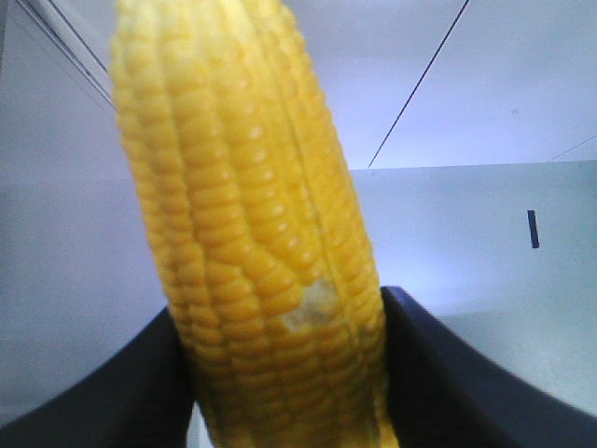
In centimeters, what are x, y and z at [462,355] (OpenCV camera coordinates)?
(3.3, 2.9, 8.8)

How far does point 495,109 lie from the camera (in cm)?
74.6

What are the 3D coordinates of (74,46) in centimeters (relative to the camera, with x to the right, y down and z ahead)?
(-23.2, -17.3, 50.3)

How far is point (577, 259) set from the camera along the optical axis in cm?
111.4

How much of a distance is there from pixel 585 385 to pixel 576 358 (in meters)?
0.063

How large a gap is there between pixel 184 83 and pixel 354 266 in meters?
0.048

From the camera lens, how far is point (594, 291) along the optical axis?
1.101 m

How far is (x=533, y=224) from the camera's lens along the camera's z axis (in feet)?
3.700

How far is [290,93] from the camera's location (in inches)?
3.43

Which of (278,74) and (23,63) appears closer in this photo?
(278,74)

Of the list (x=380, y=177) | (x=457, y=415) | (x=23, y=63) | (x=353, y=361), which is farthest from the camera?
(x=380, y=177)

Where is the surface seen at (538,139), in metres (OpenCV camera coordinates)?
(0.494, -0.129, 0.913)

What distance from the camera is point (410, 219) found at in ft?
3.647

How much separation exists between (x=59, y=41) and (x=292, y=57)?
1.616 feet

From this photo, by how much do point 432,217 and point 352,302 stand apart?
1080 mm

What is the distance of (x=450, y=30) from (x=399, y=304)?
0.482 meters

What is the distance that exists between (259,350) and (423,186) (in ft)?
3.594

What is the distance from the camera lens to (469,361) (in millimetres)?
88

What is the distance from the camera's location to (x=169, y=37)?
0.080 meters

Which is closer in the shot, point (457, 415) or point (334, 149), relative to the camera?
point (457, 415)

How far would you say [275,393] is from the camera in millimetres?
90

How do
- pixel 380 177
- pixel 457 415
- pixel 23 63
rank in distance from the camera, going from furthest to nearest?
pixel 380 177 > pixel 23 63 > pixel 457 415

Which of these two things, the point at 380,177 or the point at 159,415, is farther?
the point at 380,177
